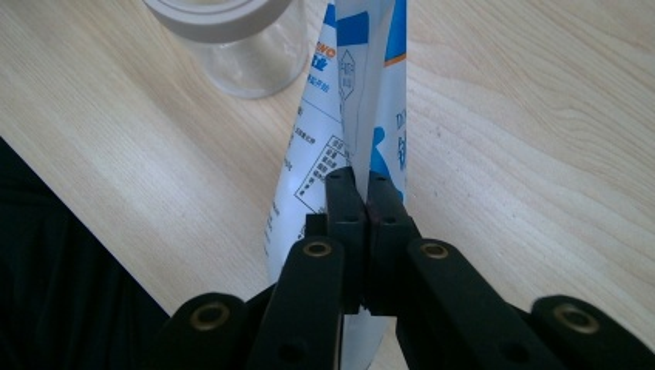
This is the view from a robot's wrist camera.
What distance is point 121,352 from the camera at?
[1] 0.260 m
[2] 0.102 m
[3] 0.163 m
=> 1
What distance is point 130,307 from the camera at?
[1] 1.964 m
[2] 1.011 m
[3] 0.520 m
[4] 0.268 m
=> 4
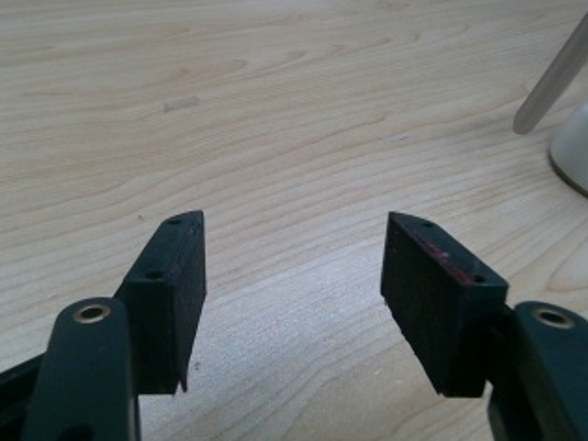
What distance is point 303,15 from the camera at?
[1] 0.167 m
[2] 0.353 m
=> 2
What distance is point 140,223 from the camera at?
[1] 0.078 m
[2] 0.359 m
[3] 0.167 m
[4] 0.036 m
=> 3
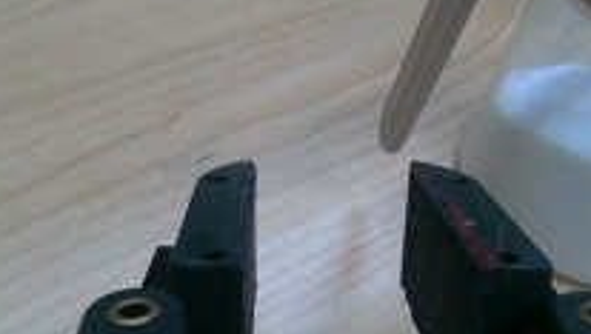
What distance is point 561,35 from the camera at?
[1] 0.560 m
[2] 0.081 m
[3] 0.155 m
[4] 0.294 m
=> 3
What distance is point 181,158 from the camera at?
[1] 0.317 m
[2] 0.120 m
[3] 0.195 m
=> 3
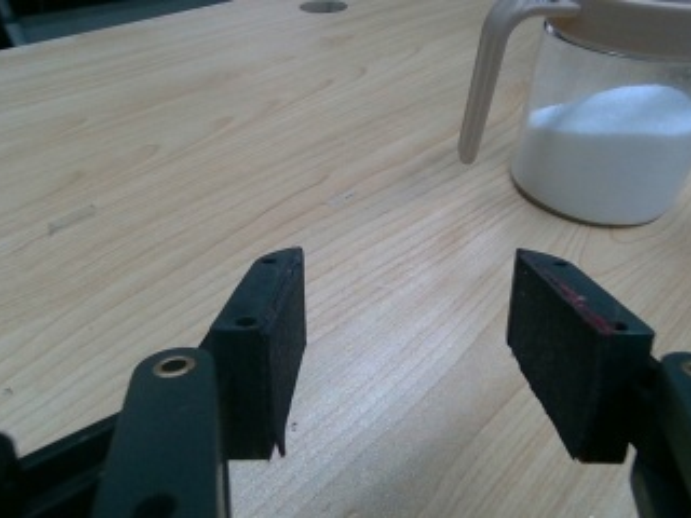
What distance is point 458,478 from the camera at?
[1] 0.273 m
[2] 0.090 m
[3] 0.189 m
[4] 0.130 m
=> 4
What distance is point 59,85 from the camera at?
[1] 0.225 m
[2] 0.339 m
[3] 0.149 m
=> 2
